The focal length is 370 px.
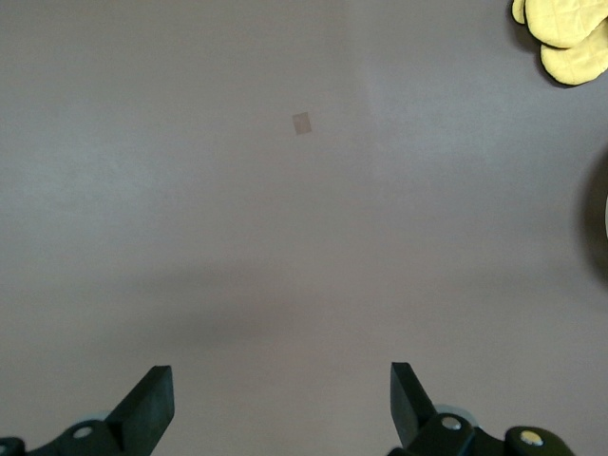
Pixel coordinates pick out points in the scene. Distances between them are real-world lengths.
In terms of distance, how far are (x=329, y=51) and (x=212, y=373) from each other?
0.53 m

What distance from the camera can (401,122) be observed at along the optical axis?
1.762 ft

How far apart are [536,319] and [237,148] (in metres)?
0.53

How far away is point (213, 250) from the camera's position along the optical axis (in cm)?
57.0

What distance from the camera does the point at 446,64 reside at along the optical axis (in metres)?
0.53

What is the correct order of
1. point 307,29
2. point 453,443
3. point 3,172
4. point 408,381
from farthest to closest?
1. point 3,172
2. point 307,29
3. point 408,381
4. point 453,443

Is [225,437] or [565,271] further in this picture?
[225,437]

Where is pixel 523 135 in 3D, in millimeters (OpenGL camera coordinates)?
(316, 141, -532)

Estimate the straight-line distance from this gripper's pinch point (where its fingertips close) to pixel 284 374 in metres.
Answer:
0.46

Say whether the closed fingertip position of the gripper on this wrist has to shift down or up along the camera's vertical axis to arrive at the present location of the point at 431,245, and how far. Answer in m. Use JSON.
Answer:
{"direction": "up", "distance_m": 0.042}

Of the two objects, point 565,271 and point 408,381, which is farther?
point 565,271

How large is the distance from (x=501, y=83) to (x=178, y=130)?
1.566 ft

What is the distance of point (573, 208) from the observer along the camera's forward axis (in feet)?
1.78

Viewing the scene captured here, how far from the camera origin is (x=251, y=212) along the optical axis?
561 millimetres

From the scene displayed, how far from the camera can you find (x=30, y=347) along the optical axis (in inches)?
23.70

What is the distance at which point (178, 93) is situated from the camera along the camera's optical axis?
0.54 m

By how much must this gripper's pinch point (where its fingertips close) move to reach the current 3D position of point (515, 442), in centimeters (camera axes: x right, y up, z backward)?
(6.4, 0.8, 7.1)

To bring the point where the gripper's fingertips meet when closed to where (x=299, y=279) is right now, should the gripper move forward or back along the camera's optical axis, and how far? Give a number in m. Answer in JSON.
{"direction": "forward", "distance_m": 0.405}

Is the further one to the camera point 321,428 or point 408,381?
point 321,428

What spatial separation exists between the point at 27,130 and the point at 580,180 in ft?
2.75

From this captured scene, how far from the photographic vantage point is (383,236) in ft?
1.83

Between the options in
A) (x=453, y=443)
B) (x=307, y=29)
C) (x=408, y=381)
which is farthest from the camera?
(x=307, y=29)

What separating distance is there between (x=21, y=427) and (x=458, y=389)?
73.0cm

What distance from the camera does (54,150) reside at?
562 mm

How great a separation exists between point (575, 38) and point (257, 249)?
1.730 feet

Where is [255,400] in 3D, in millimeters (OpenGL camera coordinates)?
(-85, -274, -598)

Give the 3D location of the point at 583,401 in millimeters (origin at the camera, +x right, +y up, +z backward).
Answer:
(437, -267, -577)
